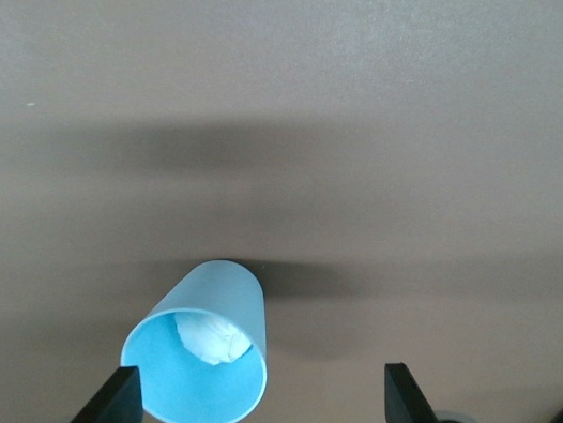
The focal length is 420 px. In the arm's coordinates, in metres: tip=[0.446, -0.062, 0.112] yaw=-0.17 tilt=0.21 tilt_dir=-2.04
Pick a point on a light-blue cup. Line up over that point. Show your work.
Light-blue cup: at (187, 393)
Spot straight below the gripper: (284, 251)
Error right in the image ≈ -0.056 m
Error up in the image ≈ -0.070 m
Image right, in the arm's axes = (cos(yaw), sin(yaw)) = (cos(-0.17), sin(-0.17)) = (0.986, -0.169)
Image up, in the arm's axes = (-sin(yaw), cos(yaw)) = (0.169, 0.986)
Move = error right × image right + error up × image up = -0.056 × (0.986, -0.169) + (-0.070) × (0.169, 0.986) = (-0.067, -0.060) m
Target = tip + move = (0.446, -0.062) + (-0.067, -0.060) = (0.379, -0.122) m
Distance to move = √((-0.067)² + (-0.060)²) = 0.090 m
Lined up before the move (within 0.02 m)? 0.090 ≥ 0.02, so no
